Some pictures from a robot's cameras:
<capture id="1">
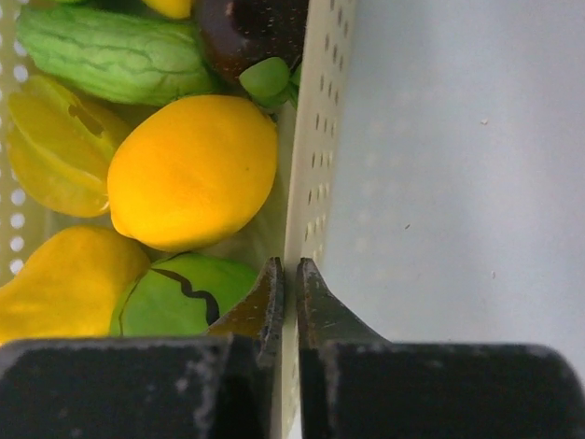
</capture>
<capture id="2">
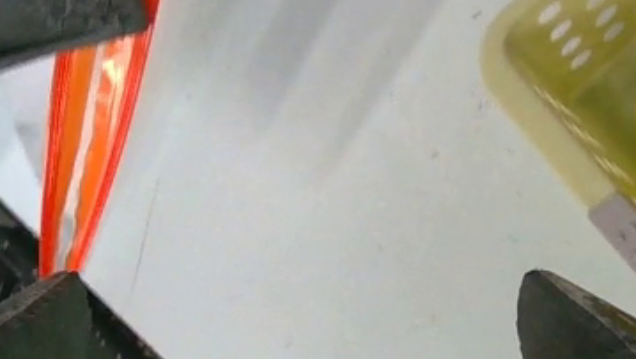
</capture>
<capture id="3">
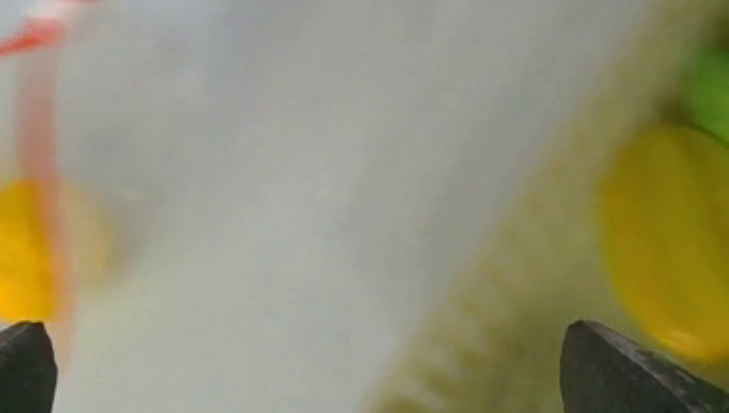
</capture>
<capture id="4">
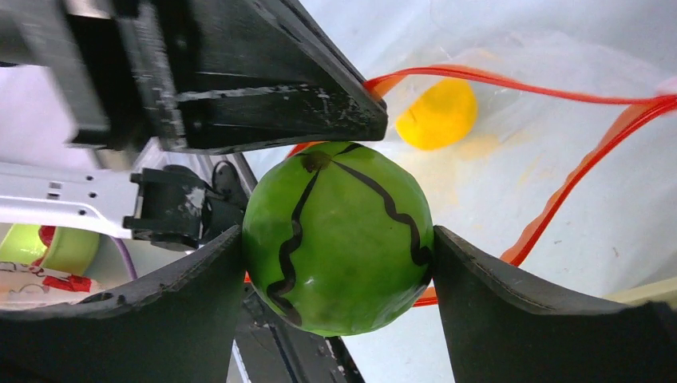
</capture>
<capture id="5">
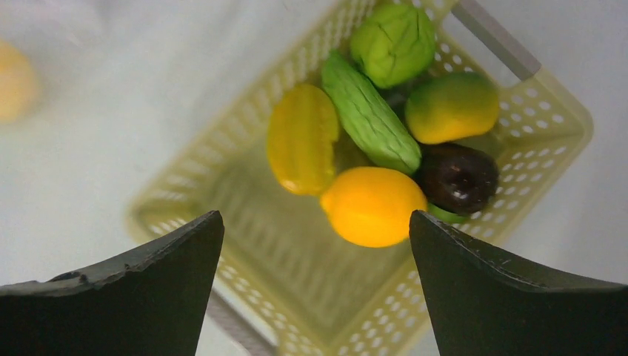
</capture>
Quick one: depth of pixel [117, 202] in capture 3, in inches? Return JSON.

{"result_in": 18.3}

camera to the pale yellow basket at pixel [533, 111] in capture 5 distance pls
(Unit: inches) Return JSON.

{"result_in": 10.3}

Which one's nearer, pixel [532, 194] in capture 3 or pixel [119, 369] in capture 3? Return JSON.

{"result": "pixel [532, 194] in capture 3"}

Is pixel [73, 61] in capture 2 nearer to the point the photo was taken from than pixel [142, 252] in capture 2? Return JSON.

{"result": true}

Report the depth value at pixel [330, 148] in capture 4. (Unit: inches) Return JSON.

{"result_in": 5.1}

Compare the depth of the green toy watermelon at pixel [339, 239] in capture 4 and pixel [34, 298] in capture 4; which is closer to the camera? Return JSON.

{"result": "green toy watermelon at pixel [339, 239] in capture 4"}

